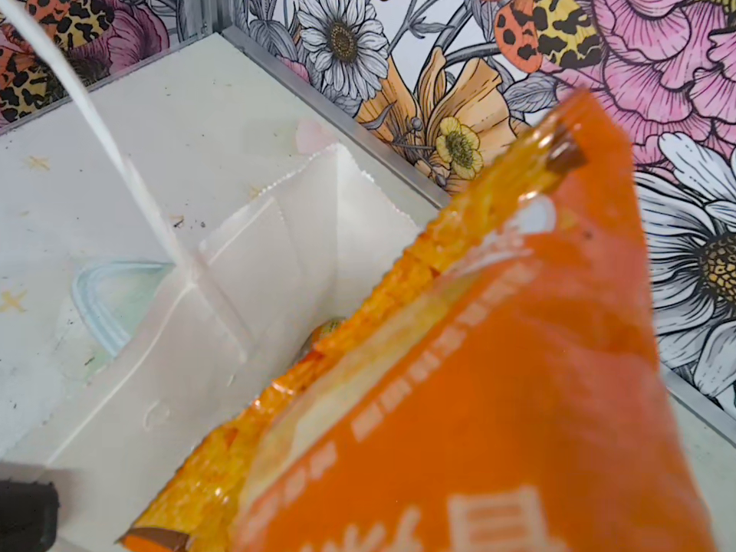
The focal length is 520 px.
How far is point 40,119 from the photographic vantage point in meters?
0.50

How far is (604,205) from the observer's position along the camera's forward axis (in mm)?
72

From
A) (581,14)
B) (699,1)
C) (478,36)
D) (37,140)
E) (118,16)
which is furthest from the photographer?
(118,16)

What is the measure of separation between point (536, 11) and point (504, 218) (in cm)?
39.1

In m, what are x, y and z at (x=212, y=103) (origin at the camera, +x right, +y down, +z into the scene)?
(-0.166, -0.171, 0.555)

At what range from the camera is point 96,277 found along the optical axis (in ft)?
1.42

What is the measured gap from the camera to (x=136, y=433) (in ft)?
0.49

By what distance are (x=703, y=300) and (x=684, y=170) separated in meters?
0.12

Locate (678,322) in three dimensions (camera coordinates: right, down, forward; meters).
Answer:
(0.288, 0.041, 0.469)

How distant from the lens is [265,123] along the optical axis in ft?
1.82

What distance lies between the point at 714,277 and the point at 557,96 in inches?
7.58

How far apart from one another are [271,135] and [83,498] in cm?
44.7

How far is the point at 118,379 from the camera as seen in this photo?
0.467ft

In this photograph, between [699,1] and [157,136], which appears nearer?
[699,1]

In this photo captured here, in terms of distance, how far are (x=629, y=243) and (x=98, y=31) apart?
0.64 meters

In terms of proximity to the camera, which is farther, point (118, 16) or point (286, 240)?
point (118, 16)

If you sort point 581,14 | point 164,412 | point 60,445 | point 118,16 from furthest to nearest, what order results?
1. point 118,16
2. point 581,14
3. point 164,412
4. point 60,445

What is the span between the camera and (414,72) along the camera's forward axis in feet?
1.69

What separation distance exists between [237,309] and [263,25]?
552mm

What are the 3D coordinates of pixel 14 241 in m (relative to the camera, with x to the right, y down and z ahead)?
(-0.294, -0.027, 0.437)

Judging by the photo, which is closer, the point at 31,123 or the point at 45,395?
the point at 45,395

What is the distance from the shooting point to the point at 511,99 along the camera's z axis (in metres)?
0.46

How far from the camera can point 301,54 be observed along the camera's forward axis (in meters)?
0.61
